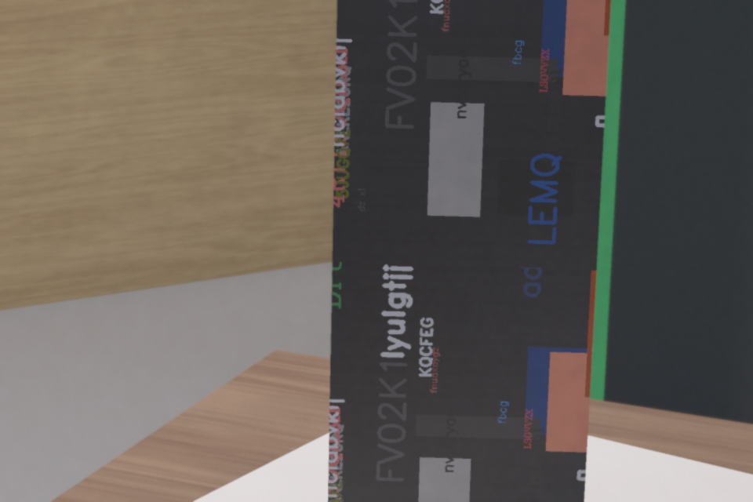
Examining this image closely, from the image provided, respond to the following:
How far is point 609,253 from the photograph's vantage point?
6.469ft

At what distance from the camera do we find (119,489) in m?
0.711

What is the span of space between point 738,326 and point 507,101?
2.128 meters

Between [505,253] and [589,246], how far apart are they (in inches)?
0.86

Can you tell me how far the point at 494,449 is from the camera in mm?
586

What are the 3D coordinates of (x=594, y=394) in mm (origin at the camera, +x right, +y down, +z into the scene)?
(196, 130, 1983)

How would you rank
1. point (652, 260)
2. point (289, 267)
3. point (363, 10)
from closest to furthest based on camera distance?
point (363, 10) → point (652, 260) → point (289, 267)

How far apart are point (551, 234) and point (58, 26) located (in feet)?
9.105

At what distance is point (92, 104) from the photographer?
333.7cm

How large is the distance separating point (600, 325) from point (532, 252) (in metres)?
1.413

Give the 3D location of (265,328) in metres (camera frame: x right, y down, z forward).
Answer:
(-0.166, 0.116, 3.288)

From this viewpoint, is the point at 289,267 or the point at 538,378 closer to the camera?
the point at 538,378

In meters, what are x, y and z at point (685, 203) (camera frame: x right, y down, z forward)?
(0.371, -0.057, 2.633)

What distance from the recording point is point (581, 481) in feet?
1.930

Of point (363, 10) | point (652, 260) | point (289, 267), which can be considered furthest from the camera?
point (289, 267)

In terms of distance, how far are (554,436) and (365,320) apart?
0.060 metres

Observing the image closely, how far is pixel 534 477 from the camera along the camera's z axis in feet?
1.930

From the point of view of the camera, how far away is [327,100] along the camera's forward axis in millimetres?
3555

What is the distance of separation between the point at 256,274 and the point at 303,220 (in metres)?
0.119

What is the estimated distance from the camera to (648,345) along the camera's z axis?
2.696 meters

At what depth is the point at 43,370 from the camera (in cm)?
307.9
